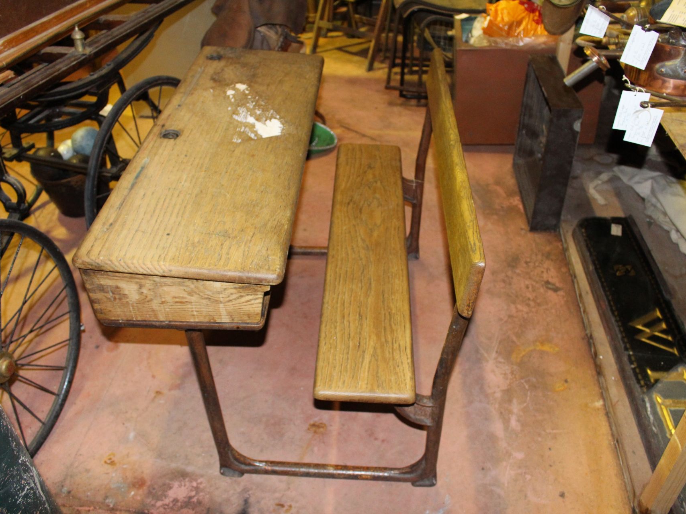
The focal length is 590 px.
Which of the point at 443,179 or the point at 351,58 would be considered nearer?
the point at 443,179

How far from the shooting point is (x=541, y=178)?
266 centimetres

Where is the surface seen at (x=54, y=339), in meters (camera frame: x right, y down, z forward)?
(-1.15, 0.33, 2.34)

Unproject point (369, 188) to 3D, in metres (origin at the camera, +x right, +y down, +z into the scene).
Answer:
(0.10, -0.26, 2.18)

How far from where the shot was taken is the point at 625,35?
82.6 inches

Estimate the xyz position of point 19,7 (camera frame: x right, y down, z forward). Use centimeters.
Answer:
(-121, -93, 219)

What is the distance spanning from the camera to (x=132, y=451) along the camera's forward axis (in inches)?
76.2

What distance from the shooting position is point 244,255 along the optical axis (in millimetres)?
1259

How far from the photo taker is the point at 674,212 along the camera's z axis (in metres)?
2.62

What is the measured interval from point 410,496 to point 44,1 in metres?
2.29

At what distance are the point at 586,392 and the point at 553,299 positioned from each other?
49cm

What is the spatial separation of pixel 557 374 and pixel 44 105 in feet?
7.35

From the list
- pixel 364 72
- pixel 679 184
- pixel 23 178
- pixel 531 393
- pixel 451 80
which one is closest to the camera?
pixel 531 393

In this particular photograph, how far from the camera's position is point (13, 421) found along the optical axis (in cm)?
207

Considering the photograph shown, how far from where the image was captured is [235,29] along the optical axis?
295 cm

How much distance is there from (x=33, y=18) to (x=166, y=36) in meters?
1.23

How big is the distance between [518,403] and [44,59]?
2.17 m

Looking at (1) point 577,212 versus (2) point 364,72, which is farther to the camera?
(2) point 364,72

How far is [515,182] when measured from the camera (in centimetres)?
325

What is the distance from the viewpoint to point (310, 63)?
83.1 inches

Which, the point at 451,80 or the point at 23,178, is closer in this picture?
the point at 23,178

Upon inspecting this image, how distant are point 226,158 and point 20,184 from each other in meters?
1.11

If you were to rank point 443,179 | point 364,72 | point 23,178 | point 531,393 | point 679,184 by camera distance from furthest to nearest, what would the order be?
point 364,72 > point 23,178 > point 679,184 > point 531,393 > point 443,179
